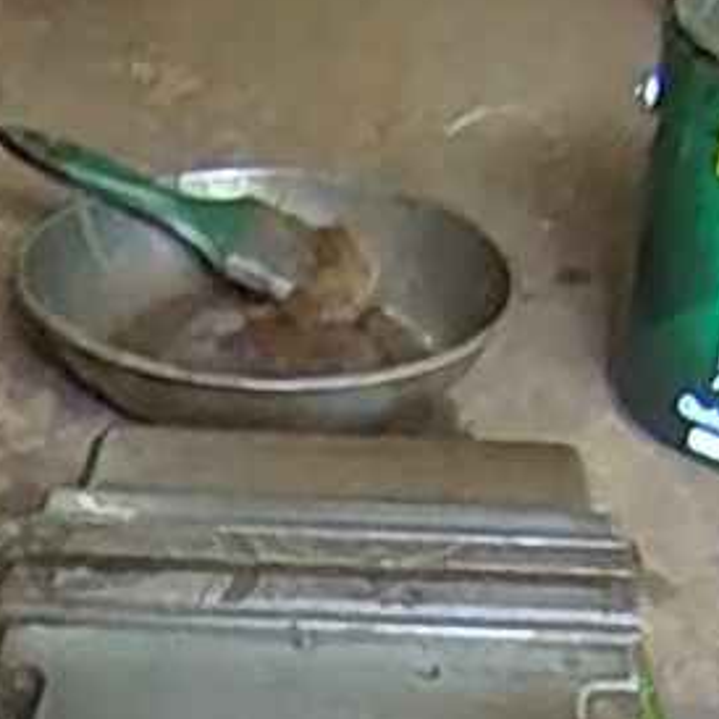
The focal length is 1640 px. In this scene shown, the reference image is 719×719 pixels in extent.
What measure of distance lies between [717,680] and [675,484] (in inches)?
5.19

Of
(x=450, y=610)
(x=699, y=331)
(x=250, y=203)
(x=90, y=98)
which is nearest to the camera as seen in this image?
(x=450, y=610)

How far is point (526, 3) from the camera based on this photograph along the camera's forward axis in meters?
1.333

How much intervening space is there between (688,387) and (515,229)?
271 mm

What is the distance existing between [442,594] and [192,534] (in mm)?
87

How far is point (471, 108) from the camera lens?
1190mm

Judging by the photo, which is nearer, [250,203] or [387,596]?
[387,596]

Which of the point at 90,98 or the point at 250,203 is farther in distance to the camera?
the point at 90,98

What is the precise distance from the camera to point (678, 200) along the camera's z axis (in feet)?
2.567

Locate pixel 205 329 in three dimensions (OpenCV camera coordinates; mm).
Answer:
(-87, -17, 936)

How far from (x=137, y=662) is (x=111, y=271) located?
47.6 cm

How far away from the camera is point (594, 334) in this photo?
0.951 meters

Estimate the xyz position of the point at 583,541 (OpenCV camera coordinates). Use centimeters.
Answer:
(7.6, 6.1, 54.6)

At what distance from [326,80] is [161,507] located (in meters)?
0.757

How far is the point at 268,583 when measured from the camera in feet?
1.719

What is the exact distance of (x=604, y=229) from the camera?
1019mm

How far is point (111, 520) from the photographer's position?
21.69 inches

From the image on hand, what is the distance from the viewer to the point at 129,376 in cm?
76.5

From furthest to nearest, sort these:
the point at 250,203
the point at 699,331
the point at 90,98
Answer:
the point at 90,98
the point at 250,203
the point at 699,331

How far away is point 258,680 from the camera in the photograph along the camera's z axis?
0.497 metres

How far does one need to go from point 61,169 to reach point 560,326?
29.3 centimetres

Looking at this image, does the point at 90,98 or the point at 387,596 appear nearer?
the point at 387,596

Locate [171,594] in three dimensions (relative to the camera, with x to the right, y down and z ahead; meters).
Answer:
(-0.059, 0.075, 0.520)
